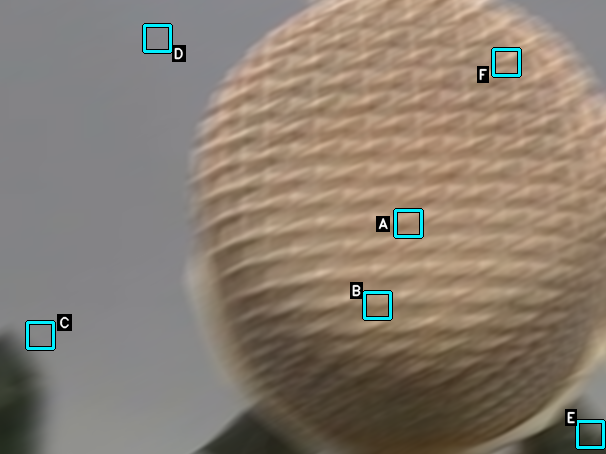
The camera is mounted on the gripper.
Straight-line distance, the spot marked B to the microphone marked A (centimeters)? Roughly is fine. 1
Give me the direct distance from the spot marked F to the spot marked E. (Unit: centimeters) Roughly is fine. 5
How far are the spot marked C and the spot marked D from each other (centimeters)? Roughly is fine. 26
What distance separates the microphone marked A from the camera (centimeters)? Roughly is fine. 10
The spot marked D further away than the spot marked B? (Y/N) Y
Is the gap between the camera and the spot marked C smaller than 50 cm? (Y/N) N
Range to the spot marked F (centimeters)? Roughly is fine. 11
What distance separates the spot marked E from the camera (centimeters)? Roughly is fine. 11
